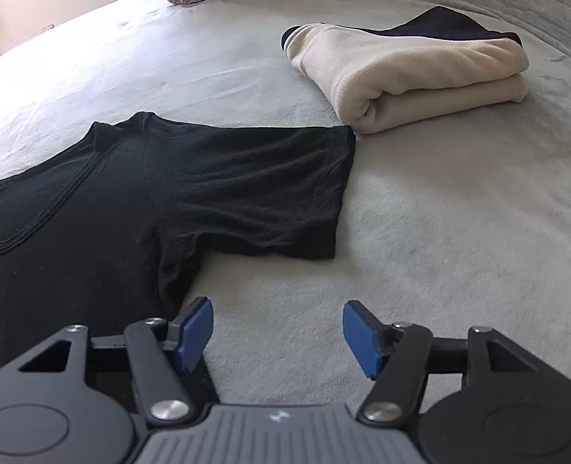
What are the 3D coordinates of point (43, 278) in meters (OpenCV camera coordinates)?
(-0.182, 0.037, 0.228)

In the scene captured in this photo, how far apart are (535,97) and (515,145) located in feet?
0.300

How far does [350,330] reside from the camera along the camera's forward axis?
120 mm

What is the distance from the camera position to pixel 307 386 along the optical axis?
0.542ft

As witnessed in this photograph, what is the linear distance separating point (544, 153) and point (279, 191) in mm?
220

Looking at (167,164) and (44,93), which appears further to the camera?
(44,93)

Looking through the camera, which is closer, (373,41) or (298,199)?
(298,199)

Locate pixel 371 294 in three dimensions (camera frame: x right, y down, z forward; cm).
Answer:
(4.7, 3.4, 19.3)

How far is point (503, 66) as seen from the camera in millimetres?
243

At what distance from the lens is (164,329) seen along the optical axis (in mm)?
99

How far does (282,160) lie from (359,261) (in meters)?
0.105

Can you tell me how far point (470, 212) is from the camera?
21.4cm

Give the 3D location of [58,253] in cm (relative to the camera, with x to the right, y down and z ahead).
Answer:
(-17.6, 1.8, 24.3)

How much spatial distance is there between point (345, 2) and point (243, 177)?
454 millimetres

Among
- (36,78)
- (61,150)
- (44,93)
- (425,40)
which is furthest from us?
(36,78)

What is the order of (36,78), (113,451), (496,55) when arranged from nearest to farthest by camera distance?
1. (113,451)
2. (496,55)
3. (36,78)

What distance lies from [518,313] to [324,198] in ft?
0.470

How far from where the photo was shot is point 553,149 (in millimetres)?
236

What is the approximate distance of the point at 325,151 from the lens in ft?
0.883

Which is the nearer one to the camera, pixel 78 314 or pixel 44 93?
pixel 78 314

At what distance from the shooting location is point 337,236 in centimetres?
22.2

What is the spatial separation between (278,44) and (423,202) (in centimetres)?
31.5

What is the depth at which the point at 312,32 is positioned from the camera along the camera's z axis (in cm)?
33.0
